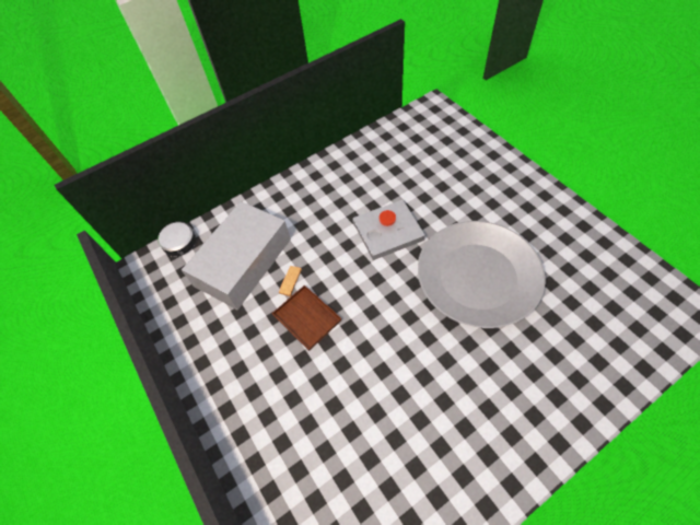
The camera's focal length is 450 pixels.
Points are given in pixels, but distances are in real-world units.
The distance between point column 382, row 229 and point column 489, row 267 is 262 mm.
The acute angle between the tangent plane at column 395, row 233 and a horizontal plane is 1 degree.
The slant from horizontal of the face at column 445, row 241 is 24 degrees.
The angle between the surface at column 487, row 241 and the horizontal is 21 degrees.
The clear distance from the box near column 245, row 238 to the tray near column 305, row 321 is 78 mm.
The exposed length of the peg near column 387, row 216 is 10 mm.
